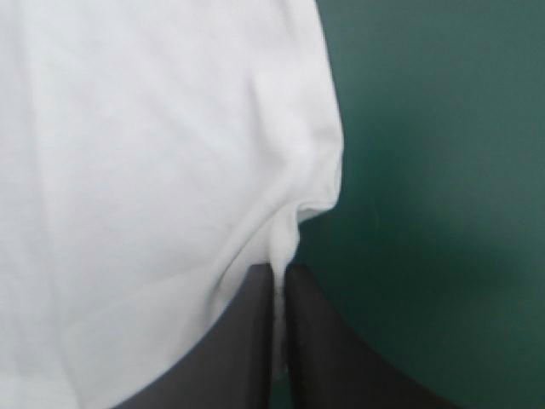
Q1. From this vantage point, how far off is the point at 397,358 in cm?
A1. 13.8

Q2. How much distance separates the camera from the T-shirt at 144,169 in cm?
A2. 14.2

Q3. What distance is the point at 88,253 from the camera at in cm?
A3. 14.7

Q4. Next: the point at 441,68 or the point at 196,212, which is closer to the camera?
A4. point at 441,68

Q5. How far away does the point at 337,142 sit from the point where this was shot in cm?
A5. 12.9

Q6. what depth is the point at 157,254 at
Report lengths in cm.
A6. 14.5

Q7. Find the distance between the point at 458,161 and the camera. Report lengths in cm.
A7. 12.3

